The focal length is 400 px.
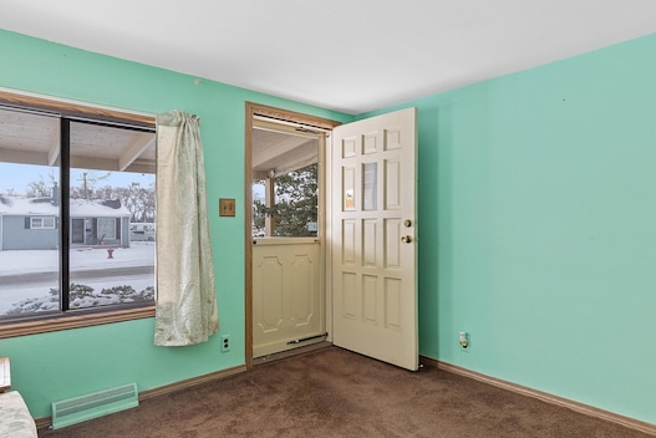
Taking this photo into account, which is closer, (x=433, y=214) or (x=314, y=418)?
(x=314, y=418)

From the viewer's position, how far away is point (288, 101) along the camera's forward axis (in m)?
3.53

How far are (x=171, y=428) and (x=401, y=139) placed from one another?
2595 millimetres

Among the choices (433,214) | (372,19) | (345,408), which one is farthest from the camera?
(433,214)

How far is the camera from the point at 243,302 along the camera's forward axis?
10.4 feet

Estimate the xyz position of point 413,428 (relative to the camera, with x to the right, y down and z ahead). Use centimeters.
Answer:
(49, 121, 238)

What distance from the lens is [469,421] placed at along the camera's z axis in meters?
2.49

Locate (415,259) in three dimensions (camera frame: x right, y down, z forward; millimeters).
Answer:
(683, 319, 3226)

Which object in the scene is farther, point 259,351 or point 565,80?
point 259,351

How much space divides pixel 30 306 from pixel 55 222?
0.53 metres

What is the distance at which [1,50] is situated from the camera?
213 cm

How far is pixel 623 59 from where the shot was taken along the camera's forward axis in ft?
8.15

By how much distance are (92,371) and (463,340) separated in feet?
8.67

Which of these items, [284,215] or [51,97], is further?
[284,215]

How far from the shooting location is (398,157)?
3.33 m

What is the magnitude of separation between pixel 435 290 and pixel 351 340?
907mm

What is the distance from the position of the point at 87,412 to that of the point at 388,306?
7.46 feet

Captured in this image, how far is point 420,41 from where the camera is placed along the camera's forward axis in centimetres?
243

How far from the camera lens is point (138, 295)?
110 inches

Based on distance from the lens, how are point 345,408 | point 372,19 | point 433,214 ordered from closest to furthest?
point 372,19, point 345,408, point 433,214

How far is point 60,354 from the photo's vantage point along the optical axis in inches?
91.7

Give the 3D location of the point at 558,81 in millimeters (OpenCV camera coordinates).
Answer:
(1520, -913, 2742)

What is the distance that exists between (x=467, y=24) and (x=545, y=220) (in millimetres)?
1411
